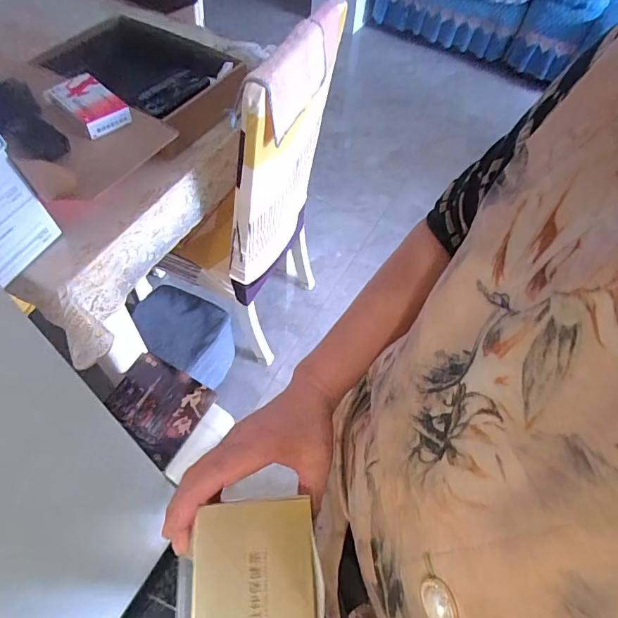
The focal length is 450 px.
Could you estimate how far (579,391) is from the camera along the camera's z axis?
17.1cm

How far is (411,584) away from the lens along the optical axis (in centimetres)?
22.3

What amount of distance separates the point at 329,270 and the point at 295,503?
1.398 metres

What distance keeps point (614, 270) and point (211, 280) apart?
106.5 cm

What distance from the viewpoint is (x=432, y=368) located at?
23.2 centimetres

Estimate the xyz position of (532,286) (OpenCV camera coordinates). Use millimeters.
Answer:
(99, -10, 200)

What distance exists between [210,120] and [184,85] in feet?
0.253

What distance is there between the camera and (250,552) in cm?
29.8

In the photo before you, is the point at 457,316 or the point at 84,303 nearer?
the point at 457,316

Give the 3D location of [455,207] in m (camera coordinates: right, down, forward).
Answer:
(0.125, -0.087, 0.385)

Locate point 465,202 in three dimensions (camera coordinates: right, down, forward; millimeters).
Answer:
(124, -84, 358)

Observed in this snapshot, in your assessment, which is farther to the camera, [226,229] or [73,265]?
[226,229]

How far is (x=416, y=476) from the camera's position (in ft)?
0.731

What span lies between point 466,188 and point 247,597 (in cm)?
33.4

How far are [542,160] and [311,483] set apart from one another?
10.50 inches

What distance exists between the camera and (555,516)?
0.165m

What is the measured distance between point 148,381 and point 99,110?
0.535 m

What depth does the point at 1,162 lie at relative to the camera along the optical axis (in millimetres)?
619

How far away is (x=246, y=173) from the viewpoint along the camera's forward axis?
85.1 centimetres

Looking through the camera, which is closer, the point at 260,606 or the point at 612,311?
the point at 612,311

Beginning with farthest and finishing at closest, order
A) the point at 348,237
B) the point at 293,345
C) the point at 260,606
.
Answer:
the point at 348,237, the point at 293,345, the point at 260,606

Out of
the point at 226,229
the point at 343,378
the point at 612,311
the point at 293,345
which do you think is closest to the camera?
the point at 612,311

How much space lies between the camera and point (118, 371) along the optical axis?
3.253ft
